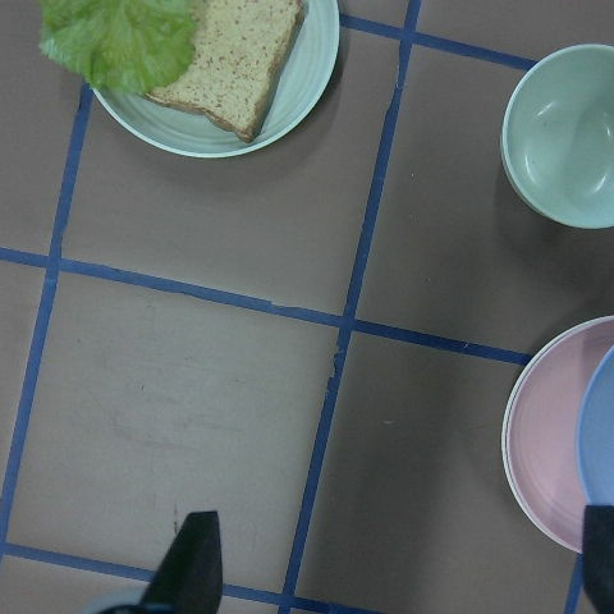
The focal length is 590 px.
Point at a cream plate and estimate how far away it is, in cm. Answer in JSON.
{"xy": [182, 133], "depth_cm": 46.9}
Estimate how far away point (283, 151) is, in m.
0.480
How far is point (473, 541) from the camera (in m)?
0.501
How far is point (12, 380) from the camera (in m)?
0.477
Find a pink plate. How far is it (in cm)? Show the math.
Pixel: (548, 390)
Endpoints: (532, 519), (585, 323)
Span in the image = √((585 − 532)² + (519 − 323)²) = 203 px
Actual span ≈ 16.3 cm
Distance from the camera = focal length × actual span ÷ span in the image = 590 × 16.3 ÷ 203 = 47.4 cm
